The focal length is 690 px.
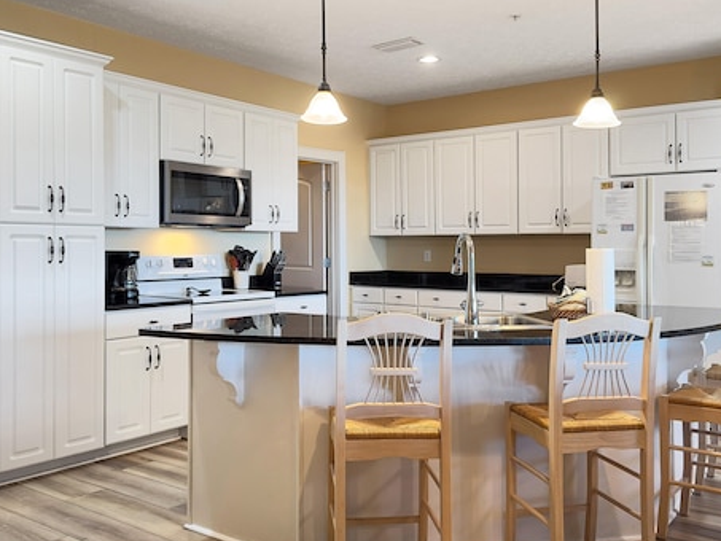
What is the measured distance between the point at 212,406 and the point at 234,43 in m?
2.89

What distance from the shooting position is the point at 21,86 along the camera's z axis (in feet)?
11.6

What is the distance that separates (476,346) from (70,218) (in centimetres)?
243

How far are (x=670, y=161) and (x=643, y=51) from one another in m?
0.83

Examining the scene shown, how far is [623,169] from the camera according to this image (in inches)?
208

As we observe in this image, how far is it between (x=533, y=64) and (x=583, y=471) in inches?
140

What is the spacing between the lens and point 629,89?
554 centimetres

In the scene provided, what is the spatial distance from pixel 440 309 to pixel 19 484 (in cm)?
351

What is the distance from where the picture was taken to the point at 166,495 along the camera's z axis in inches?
136

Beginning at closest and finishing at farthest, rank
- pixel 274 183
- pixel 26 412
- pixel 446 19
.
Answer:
pixel 26 412, pixel 446 19, pixel 274 183

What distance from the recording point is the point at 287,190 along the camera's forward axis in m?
5.50

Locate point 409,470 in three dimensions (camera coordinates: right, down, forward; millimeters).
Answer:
(195, 791, 2759)

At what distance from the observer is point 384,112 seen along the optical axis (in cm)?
697

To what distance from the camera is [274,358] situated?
2.73 metres

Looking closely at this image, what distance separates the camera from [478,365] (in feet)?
9.13

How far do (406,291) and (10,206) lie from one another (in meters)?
3.50

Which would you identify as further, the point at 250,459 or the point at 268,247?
the point at 268,247

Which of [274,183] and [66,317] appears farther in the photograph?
[274,183]

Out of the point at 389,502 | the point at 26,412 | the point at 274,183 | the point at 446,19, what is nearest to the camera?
the point at 389,502

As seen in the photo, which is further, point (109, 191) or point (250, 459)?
point (109, 191)

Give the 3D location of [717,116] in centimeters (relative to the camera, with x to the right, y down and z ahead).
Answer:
(251, -108, 484)

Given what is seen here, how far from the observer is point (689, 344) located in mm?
3303

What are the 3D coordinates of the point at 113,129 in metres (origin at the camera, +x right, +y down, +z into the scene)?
(-1.53, -0.87, 4.25)
